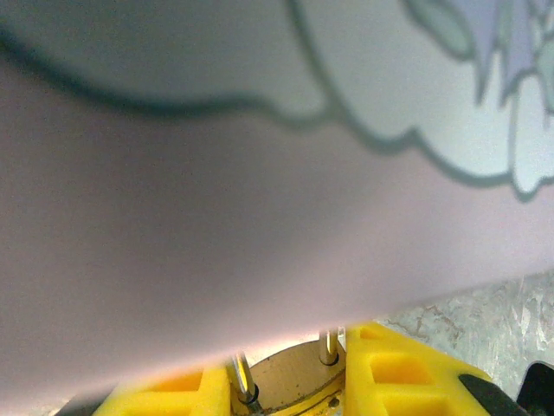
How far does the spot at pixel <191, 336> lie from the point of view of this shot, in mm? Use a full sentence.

The range from the camera to the spot at pixel <191, 336> is 98 millimetres.

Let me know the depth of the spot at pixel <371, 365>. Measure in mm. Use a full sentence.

The distance from the camera to the spot at pixel <371, 365> is 69 millimetres.

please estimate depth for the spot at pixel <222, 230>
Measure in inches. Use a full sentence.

The spot at pixel <222, 230> lies at roughly 4.0 inches from the camera.

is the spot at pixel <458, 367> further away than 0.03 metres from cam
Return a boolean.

true

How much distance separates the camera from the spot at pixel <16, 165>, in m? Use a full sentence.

In camera coordinates, the spot at pixel <16, 165> has a depth of 0.070 metres.

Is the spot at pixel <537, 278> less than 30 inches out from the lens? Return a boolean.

true

